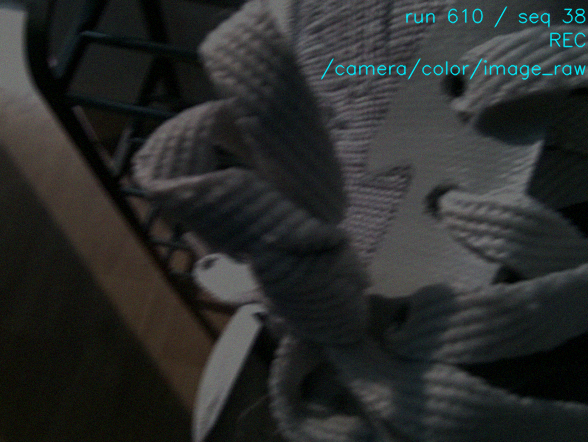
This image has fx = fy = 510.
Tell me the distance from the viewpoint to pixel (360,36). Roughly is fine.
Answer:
4 inches
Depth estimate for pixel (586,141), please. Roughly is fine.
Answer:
3 inches
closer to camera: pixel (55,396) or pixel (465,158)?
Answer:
pixel (465,158)
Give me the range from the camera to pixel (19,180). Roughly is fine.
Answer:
31 inches
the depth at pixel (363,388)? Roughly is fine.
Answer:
3 inches
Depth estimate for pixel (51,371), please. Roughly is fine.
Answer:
27 inches
